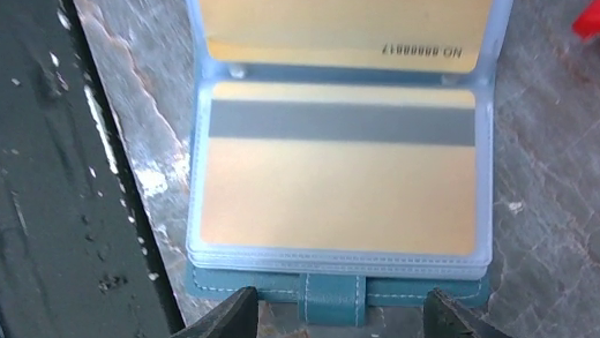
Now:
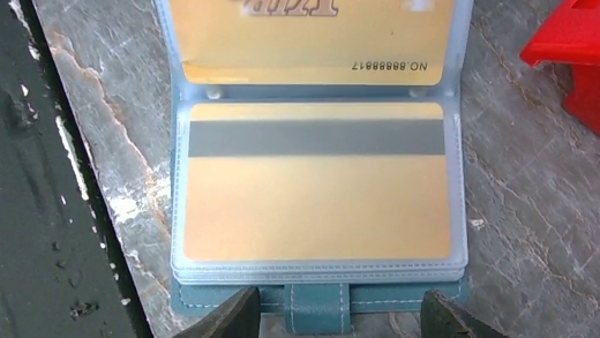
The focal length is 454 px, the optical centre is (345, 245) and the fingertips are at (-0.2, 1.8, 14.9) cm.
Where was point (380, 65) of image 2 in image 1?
[411, 49]
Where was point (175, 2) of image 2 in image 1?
out of view
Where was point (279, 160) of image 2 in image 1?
[301, 145]
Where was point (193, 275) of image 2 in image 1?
[208, 258]
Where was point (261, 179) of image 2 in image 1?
[281, 163]
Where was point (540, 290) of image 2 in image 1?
[578, 278]
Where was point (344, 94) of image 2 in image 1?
[372, 78]
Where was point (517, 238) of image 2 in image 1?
[557, 223]
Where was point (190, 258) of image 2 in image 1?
[206, 242]
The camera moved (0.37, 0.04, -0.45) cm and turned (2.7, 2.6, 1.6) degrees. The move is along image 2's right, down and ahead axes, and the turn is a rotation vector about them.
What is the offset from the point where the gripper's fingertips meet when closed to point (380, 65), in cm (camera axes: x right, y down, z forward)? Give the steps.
Match in image 1: (411, 49)
Lens distortion: small
Without the rotation = (411, 49) rotated by (-2.7, -2.6, -1.6) degrees = (384, 73)
Disparity in y = 73 - 65 = 8 px, too small to triangulate
Depth by eye ≈ 14.7 cm
Right of the camera = (x - centre x) × depth / focal length = (380 - 345) × 14.7 / 454 = 1.1 cm
Down from the camera = (y - centre y) × depth / focal length = (65 - 245) × 14.7 / 454 = -5.8 cm
From the fingertips = (right, down, depth) - fingertips = (1.1, -5.8, 14.7) - (-0.2, 1.8, 14.9) = (1.3, -7.6, -0.2) cm
If I closed now, would that point be between the fingertips? no
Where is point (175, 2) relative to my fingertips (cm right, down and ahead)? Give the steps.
Match in image 1: out of view, so can't triangulate
Depth by eye ≈ 13.1 cm
Right of the camera = (x - centre x) × depth / focal length = (175 - 345) × 13.1 / 454 = -4.9 cm
Down from the camera = (y - centre y) × depth / focal length = (2 - 245) × 13.1 / 454 = -7.0 cm
From the fingertips = (right, down, depth) - fingertips = (-4.9, -7.0, 13.1) - (-0.2, 1.8, 14.9) = (-4.7, -8.8, -1.8) cm
If I closed now, would that point be between the fingertips? no
